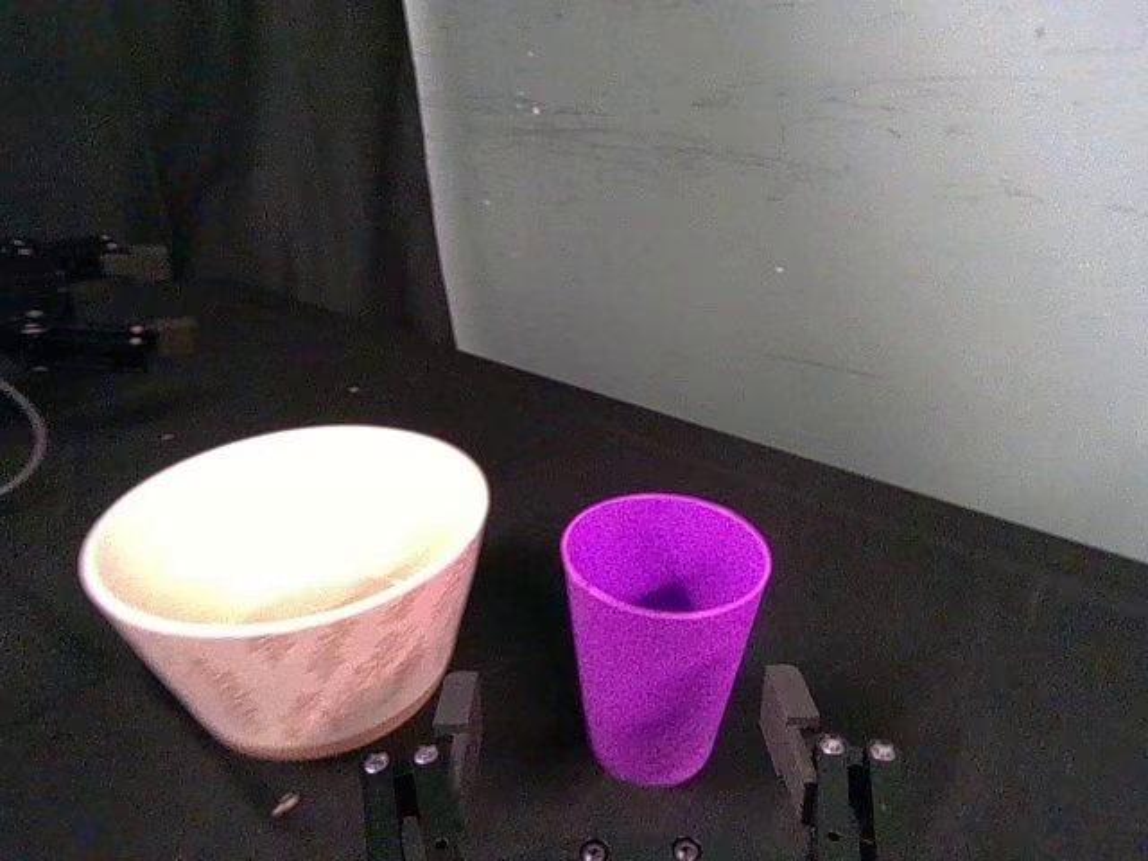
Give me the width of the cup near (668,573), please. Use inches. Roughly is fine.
Approximately 2 inches.
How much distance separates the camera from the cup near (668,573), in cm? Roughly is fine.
25 centimetres.
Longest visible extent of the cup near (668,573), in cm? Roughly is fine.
Around 10 centimetres long.
